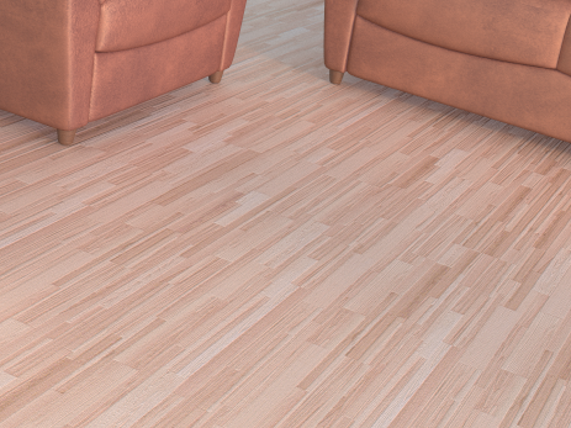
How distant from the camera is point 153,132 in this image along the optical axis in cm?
284

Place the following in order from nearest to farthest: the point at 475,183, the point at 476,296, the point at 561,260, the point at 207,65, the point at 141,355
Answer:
the point at 141,355 < the point at 476,296 < the point at 561,260 < the point at 475,183 < the point at 207,65

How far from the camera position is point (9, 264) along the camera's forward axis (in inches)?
83.6

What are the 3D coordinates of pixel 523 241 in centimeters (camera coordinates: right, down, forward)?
(56, 6, 257)

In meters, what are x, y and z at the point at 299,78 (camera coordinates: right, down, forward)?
(0.04, -0.43, 3.44)

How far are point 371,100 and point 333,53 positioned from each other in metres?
0.19

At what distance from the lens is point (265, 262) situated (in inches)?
89.9

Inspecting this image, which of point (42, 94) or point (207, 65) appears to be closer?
point (42, 94)

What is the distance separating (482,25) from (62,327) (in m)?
1.66

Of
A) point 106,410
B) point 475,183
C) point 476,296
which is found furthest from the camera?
point 475,183

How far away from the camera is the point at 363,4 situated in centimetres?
326

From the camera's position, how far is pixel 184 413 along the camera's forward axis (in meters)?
1.78

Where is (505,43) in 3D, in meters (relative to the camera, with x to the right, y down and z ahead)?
(0.63, -0.49, 3.09)

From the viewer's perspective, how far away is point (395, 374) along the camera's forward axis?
77.5 inches

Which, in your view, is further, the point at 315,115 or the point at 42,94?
the point at 315,115

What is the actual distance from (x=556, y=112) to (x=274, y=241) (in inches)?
44.7

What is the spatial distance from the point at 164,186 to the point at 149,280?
17.5 inches

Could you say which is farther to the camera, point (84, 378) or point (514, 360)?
point (514, 360)

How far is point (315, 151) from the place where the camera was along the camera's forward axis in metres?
2.89

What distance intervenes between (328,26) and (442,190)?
82 centimetres

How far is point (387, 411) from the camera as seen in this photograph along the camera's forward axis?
1.86 meters

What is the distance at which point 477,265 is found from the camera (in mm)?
2413

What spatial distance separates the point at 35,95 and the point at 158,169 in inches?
13.3
